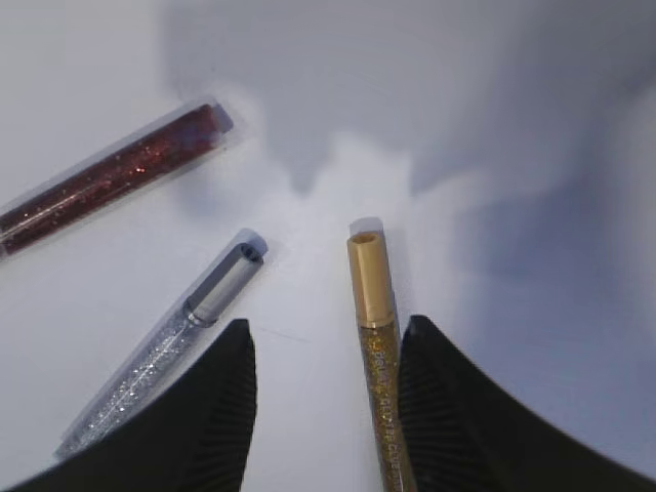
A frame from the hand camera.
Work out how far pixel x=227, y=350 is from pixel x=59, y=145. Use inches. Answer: 4.8 inches
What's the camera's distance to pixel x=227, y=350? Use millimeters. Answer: 99 millimeters
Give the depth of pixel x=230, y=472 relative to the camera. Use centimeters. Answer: 9.3 centimeters
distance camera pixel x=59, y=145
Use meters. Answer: 0.178 meters
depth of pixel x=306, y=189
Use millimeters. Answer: 178 millimeters
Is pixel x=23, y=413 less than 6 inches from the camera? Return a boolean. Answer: false
